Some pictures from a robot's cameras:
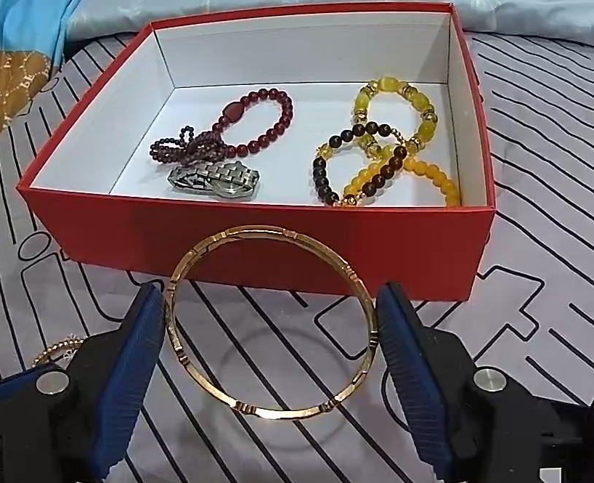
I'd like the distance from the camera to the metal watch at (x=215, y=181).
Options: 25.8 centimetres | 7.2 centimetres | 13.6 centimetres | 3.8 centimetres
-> 25.8 centimetres
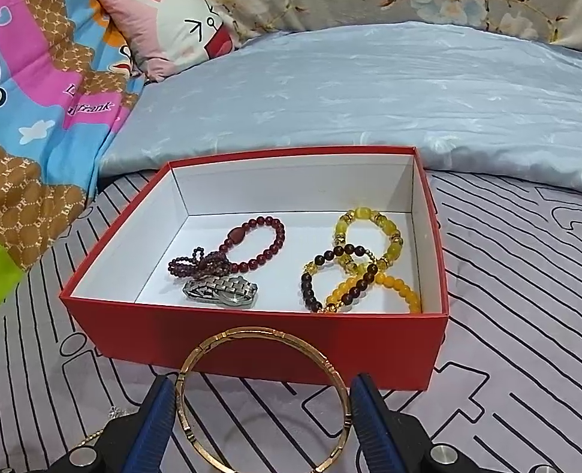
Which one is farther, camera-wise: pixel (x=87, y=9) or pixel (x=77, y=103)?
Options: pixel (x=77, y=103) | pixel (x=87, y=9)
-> pixel (x=87, y=9)
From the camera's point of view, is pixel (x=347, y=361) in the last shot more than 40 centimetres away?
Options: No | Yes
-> No
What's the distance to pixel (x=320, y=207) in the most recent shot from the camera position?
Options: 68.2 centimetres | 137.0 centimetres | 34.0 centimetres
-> 34.0 centimetres
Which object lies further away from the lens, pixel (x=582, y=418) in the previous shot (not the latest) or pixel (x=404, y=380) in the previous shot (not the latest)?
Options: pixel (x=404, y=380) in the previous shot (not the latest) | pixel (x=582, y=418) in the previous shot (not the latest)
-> pixel (x=404, y=380) in the previous shot (not the latest)
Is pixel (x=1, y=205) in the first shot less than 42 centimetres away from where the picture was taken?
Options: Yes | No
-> Yes
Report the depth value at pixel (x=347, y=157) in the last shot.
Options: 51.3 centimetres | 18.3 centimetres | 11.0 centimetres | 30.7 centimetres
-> 30.7 centimetres
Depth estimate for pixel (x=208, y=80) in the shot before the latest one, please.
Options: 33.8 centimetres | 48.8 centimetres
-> 33.8 centimetres
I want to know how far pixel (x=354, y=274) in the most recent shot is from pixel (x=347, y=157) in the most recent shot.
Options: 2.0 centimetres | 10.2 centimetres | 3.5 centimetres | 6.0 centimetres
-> 10.2 centimetres
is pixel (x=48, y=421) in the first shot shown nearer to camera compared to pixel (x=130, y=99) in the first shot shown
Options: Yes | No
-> Yes
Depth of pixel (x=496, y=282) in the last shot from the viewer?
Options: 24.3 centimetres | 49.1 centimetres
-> 24.3 centimetres
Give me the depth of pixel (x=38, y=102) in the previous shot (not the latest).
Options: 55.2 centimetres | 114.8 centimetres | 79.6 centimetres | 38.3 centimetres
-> 38.3 centimetres
